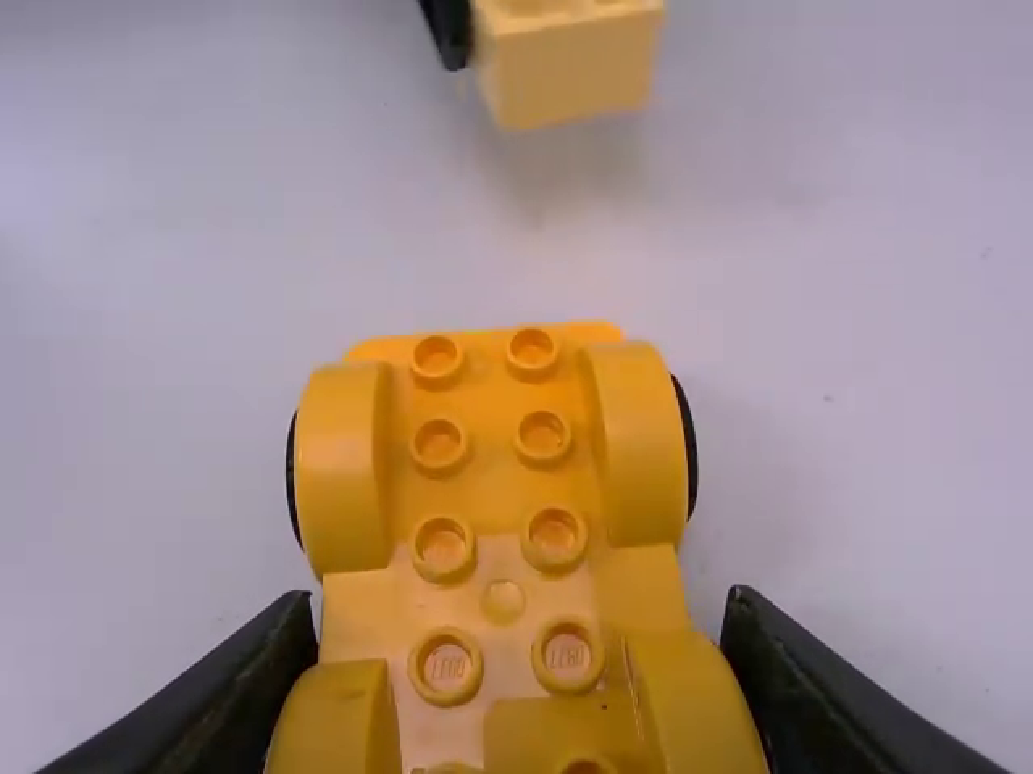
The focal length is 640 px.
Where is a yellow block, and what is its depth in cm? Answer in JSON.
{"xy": [554, 60], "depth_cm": 11.6}
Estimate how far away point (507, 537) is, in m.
0.092
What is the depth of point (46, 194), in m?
0.167
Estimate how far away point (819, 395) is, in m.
0.125
